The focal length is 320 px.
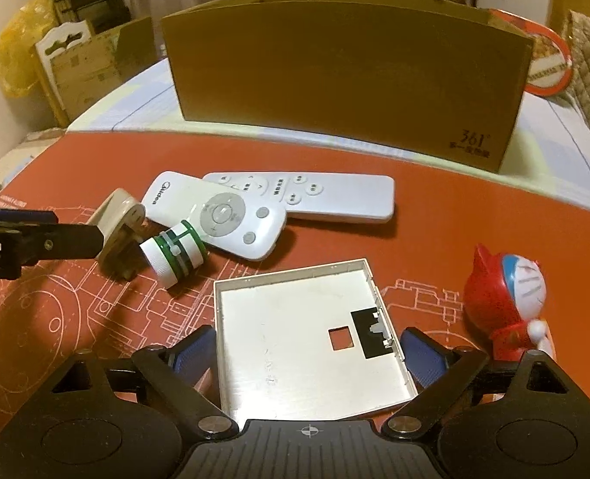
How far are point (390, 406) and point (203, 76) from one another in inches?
12.63

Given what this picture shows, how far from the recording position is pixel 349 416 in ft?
0.39

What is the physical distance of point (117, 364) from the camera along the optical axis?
7.9 centimetres

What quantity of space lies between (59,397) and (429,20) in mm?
274

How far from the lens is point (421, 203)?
0.747 feet

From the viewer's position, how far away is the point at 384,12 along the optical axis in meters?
0.19

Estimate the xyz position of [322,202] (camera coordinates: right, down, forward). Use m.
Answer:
(0.018, -0.024, 0.209)

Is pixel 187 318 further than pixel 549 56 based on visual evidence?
No

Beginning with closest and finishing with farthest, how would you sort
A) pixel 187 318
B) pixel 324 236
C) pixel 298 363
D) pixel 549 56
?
1. pixel 298 363
2. pixel 187 318
3. pixel 324 236
4. pixel 549 56

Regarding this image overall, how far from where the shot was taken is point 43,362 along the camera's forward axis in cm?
15.2

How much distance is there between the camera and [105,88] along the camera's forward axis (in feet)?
3.19

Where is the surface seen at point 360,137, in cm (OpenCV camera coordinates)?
(5.9, -9.4, 28.3)

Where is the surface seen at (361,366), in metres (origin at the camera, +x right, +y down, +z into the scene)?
(0.029, 0.056, 0.133)

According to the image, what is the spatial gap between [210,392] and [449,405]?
0.11 meters

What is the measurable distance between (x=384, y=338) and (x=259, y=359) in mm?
58

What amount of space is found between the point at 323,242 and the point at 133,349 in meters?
0.13

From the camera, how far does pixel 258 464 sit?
4.5 centimetres

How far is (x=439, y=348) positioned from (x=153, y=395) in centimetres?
9.0

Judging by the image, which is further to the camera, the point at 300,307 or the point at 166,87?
the point at 166,87

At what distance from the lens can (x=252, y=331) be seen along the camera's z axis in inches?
5.82

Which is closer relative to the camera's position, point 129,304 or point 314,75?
point 129,304

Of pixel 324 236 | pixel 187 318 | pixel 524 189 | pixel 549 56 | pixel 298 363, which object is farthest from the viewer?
pixel 549 56

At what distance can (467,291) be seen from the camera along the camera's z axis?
148mm
